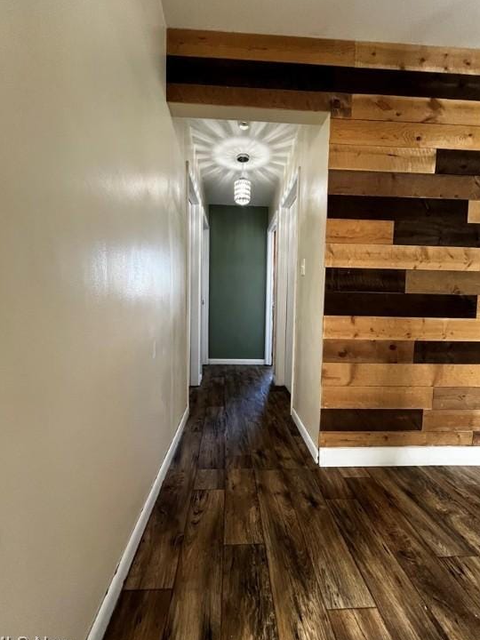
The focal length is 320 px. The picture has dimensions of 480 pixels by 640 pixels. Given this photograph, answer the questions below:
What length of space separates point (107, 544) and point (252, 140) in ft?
9.99

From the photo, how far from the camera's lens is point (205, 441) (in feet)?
7.62

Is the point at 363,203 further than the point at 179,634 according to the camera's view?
Yes

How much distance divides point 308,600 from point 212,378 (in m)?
3.04

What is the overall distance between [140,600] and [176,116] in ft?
7.93

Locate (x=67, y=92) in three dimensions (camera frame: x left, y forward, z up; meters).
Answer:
(0.41, 0.77, 0.54)

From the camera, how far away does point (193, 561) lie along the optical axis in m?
1.28

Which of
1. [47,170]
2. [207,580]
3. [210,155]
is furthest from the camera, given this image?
[210,155]

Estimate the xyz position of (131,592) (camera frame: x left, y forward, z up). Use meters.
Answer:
(0.39, 1.13, -0.97)

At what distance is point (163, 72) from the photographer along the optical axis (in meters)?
1.78

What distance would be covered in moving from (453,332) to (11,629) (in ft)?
7.68

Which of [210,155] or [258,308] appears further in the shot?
[258,308]

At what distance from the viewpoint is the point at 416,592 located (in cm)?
116

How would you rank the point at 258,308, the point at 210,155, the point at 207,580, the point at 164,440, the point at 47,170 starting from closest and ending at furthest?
1. the point at 47,170
2. the point at 207,580
3. the point at 164,440
4. the point at 210,155
5. the point at 258,308

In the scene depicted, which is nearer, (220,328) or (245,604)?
(245,604)

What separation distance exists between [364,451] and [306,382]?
584mm

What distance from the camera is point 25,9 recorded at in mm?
624

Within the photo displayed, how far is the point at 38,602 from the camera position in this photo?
679mm

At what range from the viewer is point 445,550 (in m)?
1.35

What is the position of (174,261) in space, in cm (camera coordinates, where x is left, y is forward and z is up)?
(43, 209, 38)

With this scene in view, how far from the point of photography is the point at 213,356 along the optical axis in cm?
495

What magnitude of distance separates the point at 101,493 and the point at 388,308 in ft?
5.88

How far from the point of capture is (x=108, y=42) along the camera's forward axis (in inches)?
39.5
